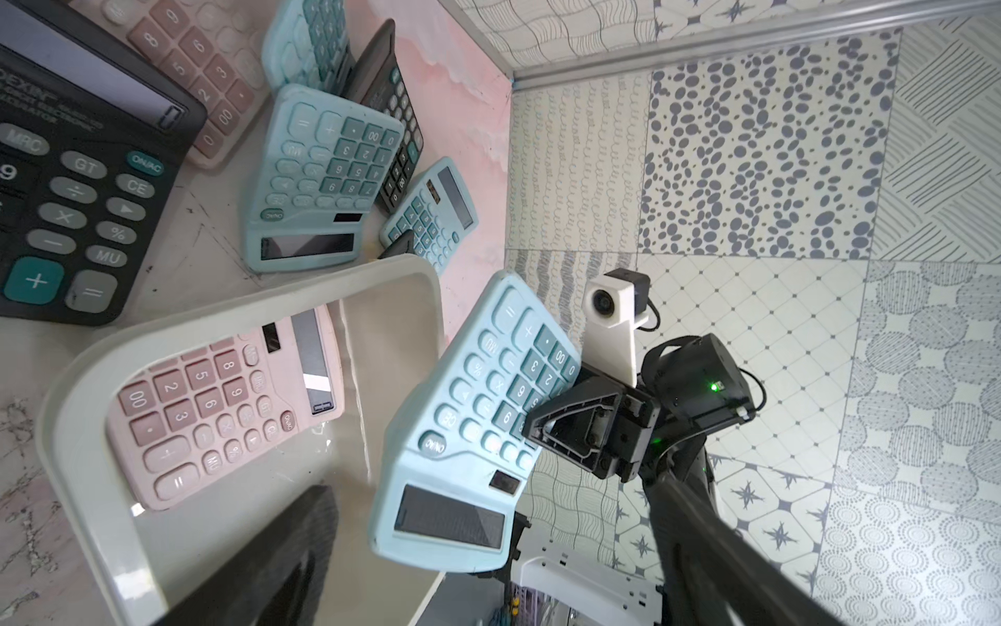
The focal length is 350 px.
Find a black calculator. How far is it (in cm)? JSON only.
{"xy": [99, 122], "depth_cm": 19.2}
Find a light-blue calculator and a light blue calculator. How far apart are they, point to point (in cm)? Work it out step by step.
Light-blue calculator: pixel (331, 142), depth ≈ 27.6 cm
Light blue calculator: pixel (456, 453), depth ≈ 19.5 cm
Gap in the image plane ≈ 22.3 cm
Depth gap = 27.6 - 19.5 = 8.1 cm
Straight-line distance = √(gap in the image plane² + depth gap²) = √(22.3² + 8.1²) = 23.7 cm
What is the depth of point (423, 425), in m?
0.179
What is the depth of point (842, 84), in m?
0.550
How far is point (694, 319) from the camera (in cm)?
67.0
